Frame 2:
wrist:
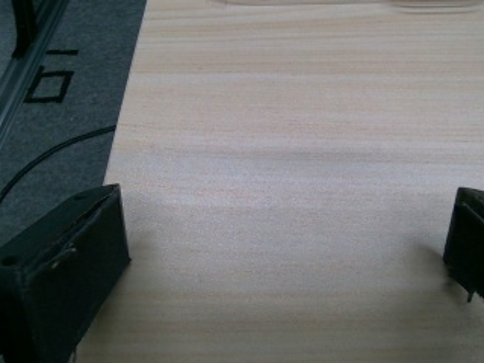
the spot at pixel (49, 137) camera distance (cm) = 99.6
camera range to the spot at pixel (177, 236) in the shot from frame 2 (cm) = 10.1
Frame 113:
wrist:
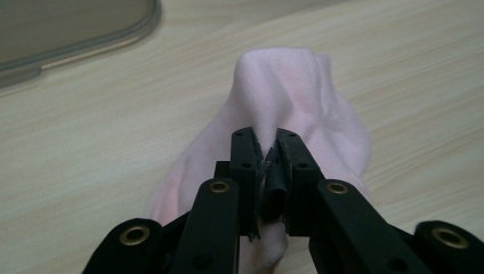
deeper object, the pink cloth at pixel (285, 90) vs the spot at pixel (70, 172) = spot at pixel (70, 172)
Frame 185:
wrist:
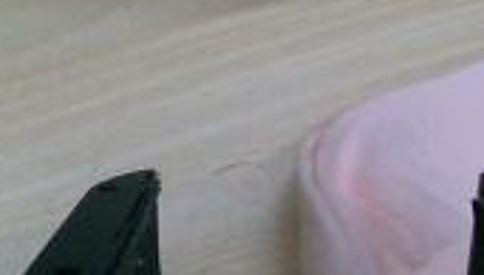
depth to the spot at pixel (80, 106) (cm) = 15.3
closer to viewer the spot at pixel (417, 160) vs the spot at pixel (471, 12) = spot at pixel (417, 160)
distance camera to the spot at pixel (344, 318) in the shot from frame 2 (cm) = 8.8
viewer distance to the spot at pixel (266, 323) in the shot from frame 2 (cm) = 8.9
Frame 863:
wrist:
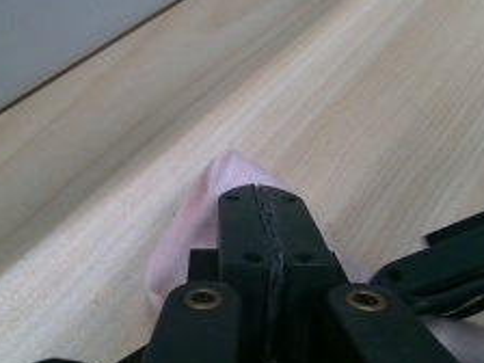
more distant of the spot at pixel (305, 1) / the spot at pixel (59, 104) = spot at pixel (305, 1)
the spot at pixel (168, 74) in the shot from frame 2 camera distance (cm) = 13.0
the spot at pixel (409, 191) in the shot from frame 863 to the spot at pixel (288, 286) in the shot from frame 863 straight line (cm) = 10.8
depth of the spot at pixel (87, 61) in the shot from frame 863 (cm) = 16.0
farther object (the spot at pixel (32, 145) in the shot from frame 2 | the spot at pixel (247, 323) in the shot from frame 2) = spot at pixel (32, 145) in the shot from frame 2
